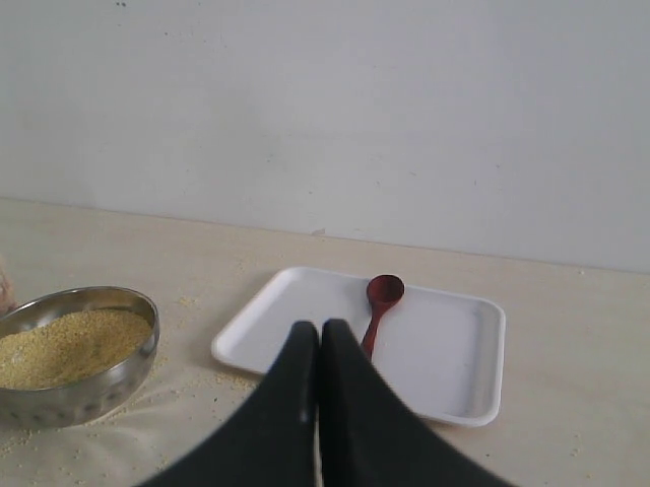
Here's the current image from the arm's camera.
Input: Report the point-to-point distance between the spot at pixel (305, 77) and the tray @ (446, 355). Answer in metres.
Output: About 0.387 m.
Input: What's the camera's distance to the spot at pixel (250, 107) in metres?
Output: About 0.695 m.
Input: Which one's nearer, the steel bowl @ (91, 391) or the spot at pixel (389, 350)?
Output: The steel bowl @ (91, 391).
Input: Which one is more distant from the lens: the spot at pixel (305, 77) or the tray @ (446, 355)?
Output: The spot at pixel (305, 77).
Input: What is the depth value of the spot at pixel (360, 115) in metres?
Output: About 0.651 m.
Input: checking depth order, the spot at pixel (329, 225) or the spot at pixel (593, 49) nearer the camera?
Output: The spot at pixel (593, 49).
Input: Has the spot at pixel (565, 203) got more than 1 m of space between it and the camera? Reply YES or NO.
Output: NO.
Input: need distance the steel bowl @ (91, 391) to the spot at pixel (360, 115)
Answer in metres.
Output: About 0.445 m.
